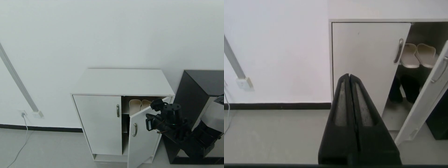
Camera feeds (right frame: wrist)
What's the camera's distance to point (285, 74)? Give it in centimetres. 108.1 centimetres
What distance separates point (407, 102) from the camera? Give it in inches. 46.1 inches
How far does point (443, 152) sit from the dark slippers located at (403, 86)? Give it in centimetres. 58.4 centimetres
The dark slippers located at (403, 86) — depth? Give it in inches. 38.3 inches
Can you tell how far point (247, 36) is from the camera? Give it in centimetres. 89.2 centimetres
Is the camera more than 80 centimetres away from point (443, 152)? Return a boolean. true
